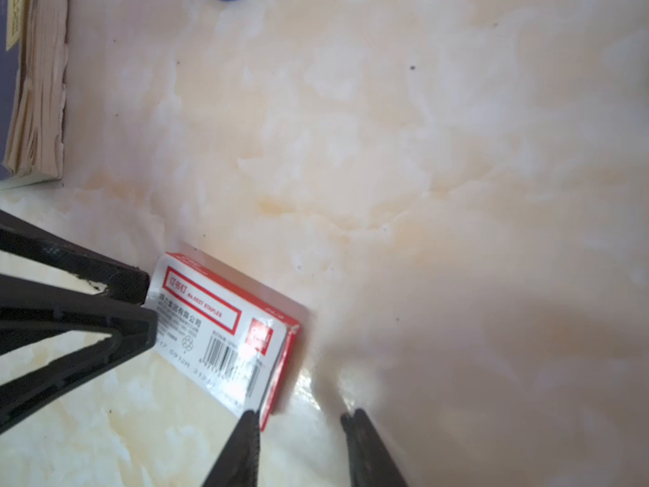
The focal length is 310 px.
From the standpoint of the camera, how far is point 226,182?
0.443ft

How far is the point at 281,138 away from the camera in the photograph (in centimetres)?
12.7

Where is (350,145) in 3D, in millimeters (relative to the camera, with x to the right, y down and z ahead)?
(9, -34, 117)

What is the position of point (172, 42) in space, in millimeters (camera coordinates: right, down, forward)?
(-77, -95, 152)

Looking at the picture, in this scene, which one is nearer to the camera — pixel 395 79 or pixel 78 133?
pixel 395 79

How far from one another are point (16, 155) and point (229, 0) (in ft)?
0.471

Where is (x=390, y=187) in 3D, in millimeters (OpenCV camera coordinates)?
(23, -18, 111)

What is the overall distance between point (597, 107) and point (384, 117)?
0.059 metres

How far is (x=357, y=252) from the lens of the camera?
4.45 inches

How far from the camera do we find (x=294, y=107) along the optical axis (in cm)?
12.6

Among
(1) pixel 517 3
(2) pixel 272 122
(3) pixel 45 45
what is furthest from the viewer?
(3) pixel 45 45

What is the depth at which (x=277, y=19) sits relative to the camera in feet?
0.432

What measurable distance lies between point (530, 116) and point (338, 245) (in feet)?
0.228

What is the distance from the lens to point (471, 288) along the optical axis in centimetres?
10.0

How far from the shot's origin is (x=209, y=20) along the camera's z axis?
5.70 inches

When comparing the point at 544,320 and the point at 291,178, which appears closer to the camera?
the point at 544,320

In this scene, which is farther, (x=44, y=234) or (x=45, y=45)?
(x=45, y=45)

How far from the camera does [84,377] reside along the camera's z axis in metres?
0.102

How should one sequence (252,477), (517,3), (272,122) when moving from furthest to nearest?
(272,122)
(517,3)
(252,477)

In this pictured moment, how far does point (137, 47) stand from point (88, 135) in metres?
0.055

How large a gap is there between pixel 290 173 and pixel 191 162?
5.3 centimetres

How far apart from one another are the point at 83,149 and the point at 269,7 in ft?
0.431

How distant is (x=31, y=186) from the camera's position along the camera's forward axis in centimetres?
18.8
